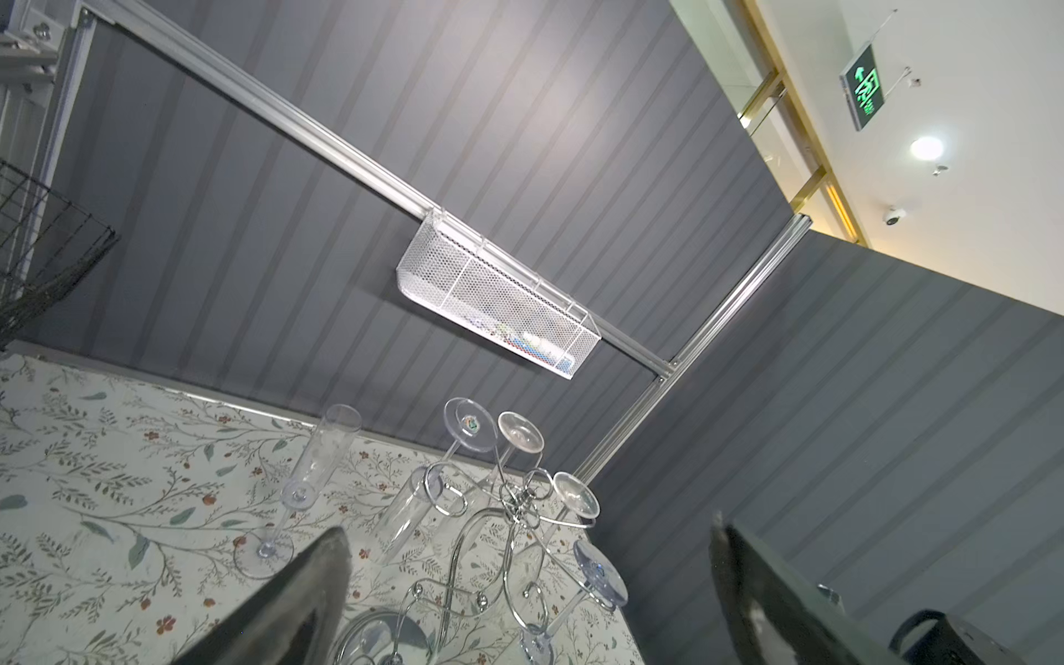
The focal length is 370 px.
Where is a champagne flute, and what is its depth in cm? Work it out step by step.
Pixel: (264, 555)
Edge pixels: (248, 576), (356, 411)
Size in pixels = √((356 - 248)² + (576 - 411)²) = 197 px
Real size ≈ 26.0 cm
Depth = focal length × real size / size in pixels = 370 × 26.0 / 197 = 48.8 cm
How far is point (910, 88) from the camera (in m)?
1.817
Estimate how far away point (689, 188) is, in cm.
79.6
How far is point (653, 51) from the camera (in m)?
0.636
